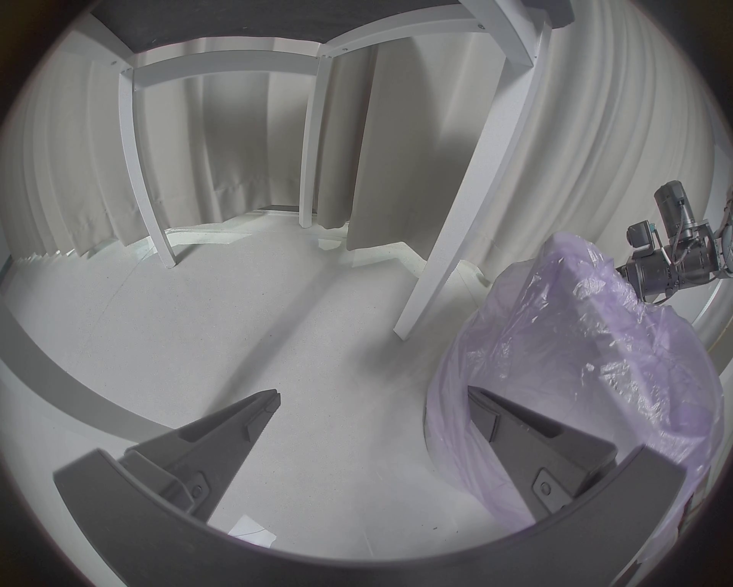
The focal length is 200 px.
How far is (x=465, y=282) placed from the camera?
0.464 meters

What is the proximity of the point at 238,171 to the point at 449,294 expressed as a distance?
0.556m

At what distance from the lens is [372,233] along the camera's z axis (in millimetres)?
403

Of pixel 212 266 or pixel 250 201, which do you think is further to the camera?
pixel 250 201

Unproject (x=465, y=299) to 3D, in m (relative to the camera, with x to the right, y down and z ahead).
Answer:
(0.226, 0.011, 0.418)

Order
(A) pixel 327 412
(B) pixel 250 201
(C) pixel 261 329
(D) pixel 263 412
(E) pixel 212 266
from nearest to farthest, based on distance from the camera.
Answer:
1. (D) pixel 263 412
2. (A) pixel 327 412
3. (C) pixel 261 329
4. (E) pixel 212 266
5. (B) pixel 250 201

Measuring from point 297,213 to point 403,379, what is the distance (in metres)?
0.490

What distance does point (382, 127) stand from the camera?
0.251m

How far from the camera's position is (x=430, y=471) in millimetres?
185

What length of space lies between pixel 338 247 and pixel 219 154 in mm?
343

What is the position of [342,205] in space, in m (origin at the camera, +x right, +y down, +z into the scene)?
(-0.050, -0.197, 0.416)

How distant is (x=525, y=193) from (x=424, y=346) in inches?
14.36

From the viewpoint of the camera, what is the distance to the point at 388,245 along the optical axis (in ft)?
1.619

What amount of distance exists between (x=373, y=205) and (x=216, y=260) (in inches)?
13.60

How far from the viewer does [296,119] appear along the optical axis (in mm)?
335

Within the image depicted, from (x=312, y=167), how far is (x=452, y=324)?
1.429 ft

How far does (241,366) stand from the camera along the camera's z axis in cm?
23.7

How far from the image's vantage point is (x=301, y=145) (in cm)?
38.1

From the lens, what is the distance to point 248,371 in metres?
0.235

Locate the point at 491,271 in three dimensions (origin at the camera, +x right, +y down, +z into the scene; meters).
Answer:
(0.300, -0.055, 0.422)

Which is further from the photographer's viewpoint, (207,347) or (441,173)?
(441,173)

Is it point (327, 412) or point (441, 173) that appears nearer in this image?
point (327, 412)

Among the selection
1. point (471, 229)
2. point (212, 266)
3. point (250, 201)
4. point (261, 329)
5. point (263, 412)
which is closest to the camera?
point (263, 412)
